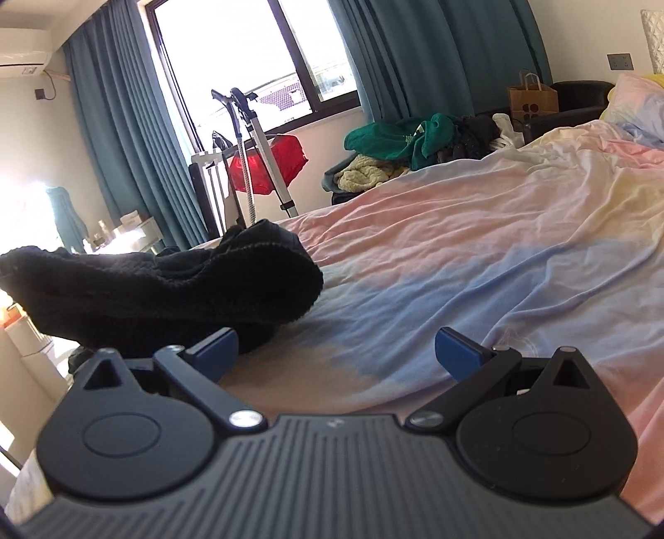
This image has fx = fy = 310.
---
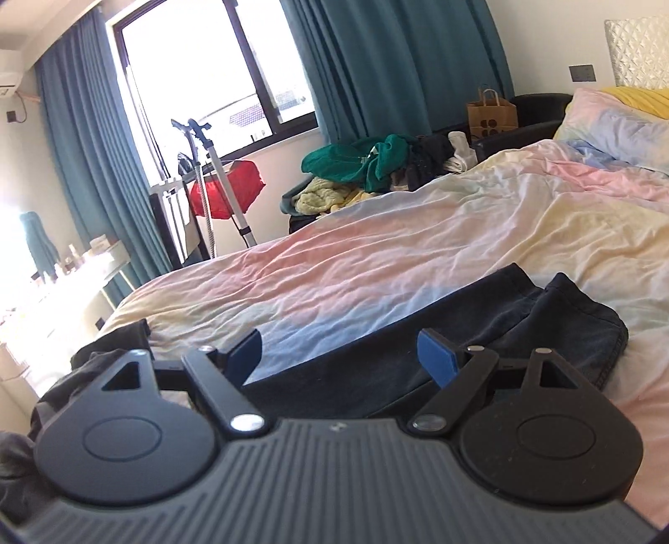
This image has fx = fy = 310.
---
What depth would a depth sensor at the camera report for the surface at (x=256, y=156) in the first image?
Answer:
Approximately 1.36 m.
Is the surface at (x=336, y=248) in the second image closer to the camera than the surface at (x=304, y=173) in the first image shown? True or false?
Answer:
True.
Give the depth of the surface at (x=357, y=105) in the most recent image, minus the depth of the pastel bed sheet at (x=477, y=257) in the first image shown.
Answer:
1.24 m.
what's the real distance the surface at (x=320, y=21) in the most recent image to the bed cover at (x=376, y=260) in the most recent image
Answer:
Approximately 1.60 m.
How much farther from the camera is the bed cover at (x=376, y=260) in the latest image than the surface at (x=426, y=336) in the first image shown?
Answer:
0.27 m.
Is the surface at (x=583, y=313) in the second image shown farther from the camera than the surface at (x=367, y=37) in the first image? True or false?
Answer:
False.
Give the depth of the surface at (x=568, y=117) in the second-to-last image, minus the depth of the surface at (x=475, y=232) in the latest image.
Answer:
0.36 m.
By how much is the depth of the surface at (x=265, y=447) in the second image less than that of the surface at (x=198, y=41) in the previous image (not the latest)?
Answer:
1.57 m.
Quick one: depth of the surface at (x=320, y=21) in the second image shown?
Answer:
Approximately 1.39 m.
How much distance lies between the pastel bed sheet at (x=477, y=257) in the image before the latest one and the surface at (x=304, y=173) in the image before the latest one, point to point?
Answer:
Approximately 1.62 m.
